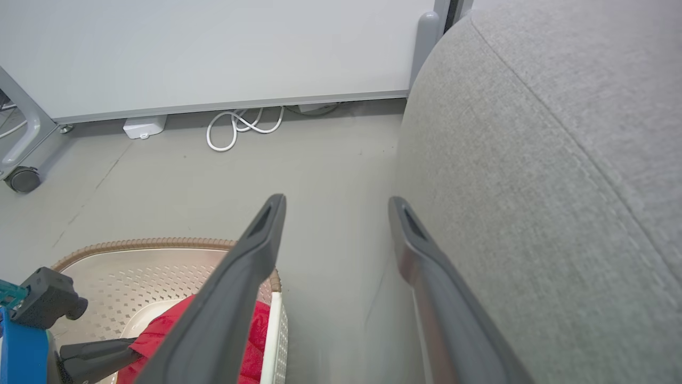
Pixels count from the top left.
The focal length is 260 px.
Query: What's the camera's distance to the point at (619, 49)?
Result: 13.3 cm.
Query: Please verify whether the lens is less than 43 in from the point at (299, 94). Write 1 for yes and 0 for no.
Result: 1
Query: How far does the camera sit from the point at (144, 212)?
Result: 53.3 cm.
